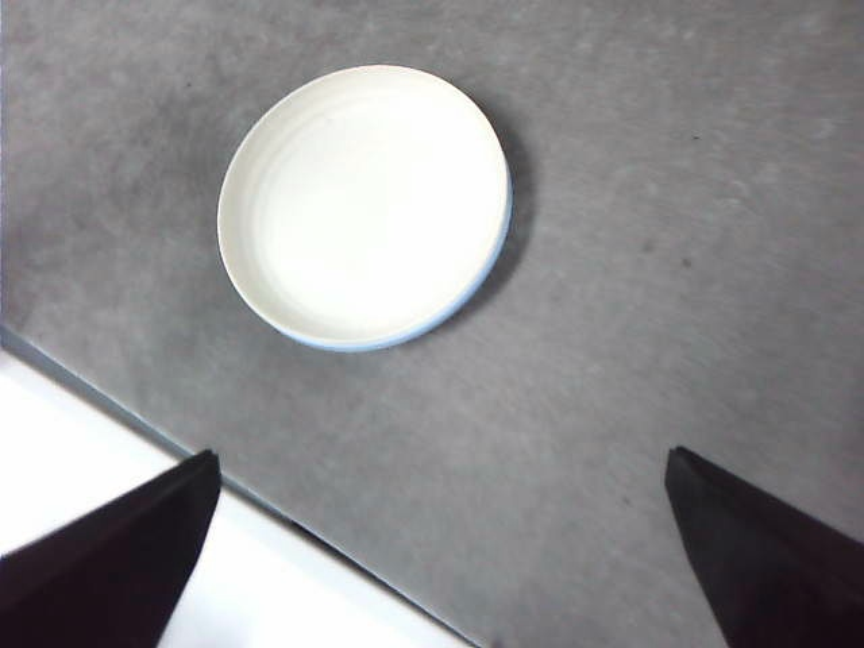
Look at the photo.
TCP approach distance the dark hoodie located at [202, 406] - not in frame
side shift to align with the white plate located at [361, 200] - 0.058 meters to the left
